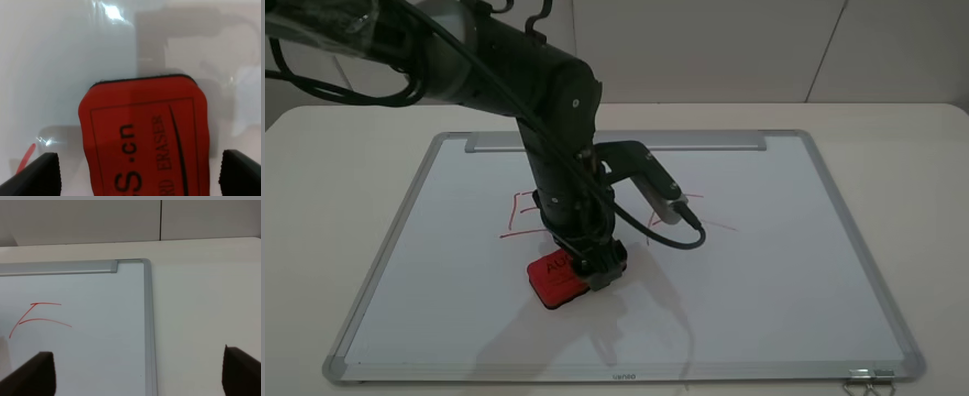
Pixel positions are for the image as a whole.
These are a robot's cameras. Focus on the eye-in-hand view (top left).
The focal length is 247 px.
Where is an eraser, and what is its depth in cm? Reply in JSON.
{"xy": [143, 139], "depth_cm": 11.1}
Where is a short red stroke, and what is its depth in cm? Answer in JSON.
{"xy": [25, 158], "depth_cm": 13.7}
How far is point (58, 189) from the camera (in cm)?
11.1
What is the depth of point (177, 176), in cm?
11.5
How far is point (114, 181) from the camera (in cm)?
11.7
